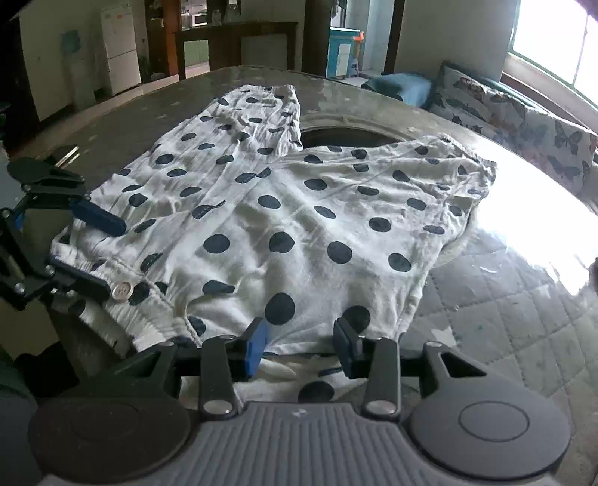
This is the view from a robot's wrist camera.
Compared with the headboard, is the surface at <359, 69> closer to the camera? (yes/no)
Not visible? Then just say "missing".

missing

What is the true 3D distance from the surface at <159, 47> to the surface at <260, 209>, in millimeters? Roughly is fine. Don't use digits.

Four thousand seven hundred sixty-six millimetres

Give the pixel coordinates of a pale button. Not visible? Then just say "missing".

<122, 291>

